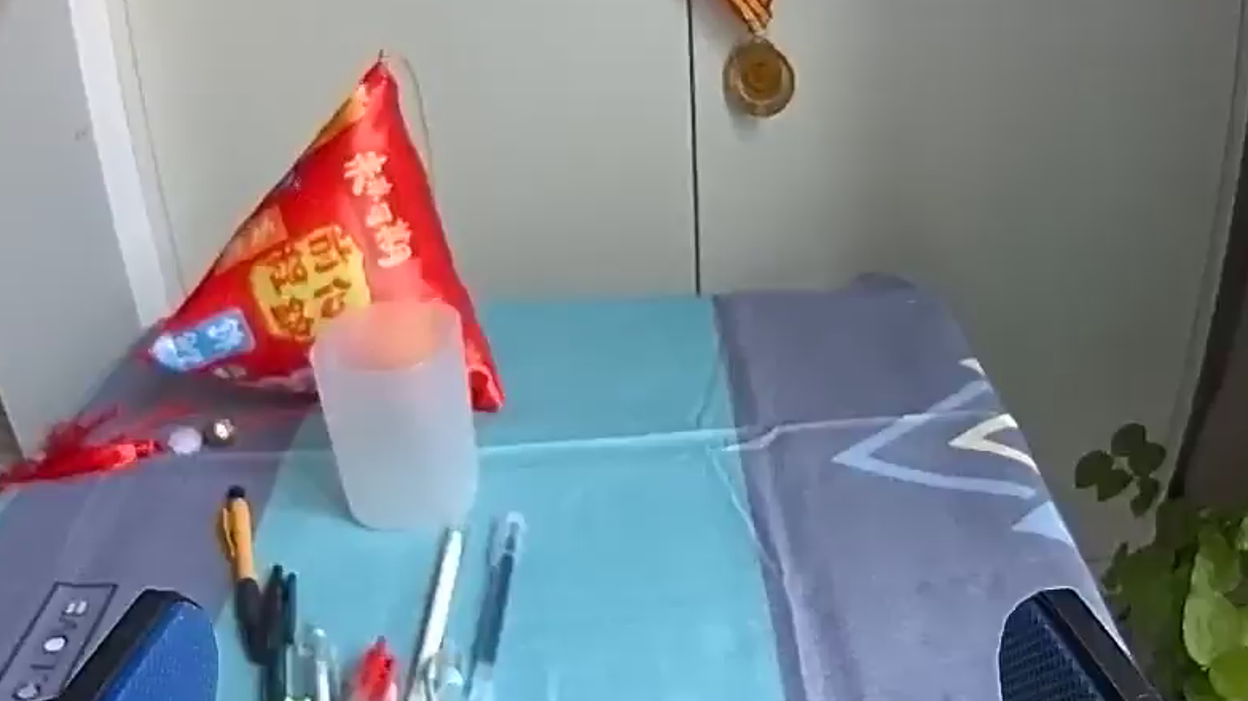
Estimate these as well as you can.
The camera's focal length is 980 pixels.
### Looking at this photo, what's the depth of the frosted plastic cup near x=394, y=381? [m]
About 0.426 m from the camera.

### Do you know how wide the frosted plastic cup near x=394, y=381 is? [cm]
6.8 cm

